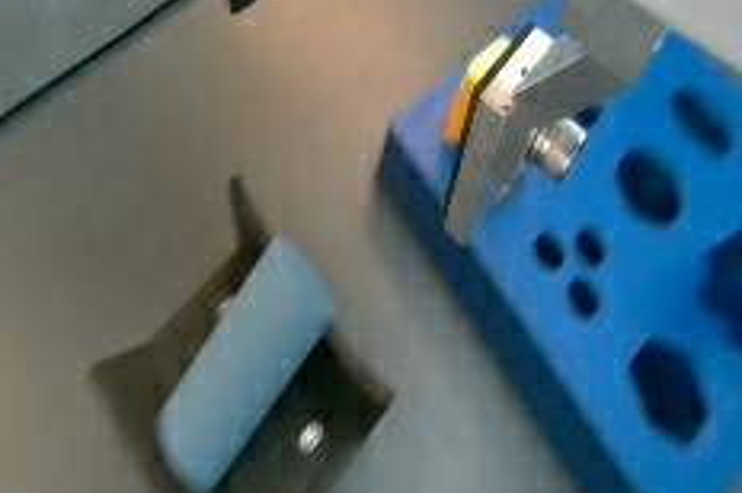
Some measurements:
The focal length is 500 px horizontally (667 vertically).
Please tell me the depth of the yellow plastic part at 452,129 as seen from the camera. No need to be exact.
32 centimetres.
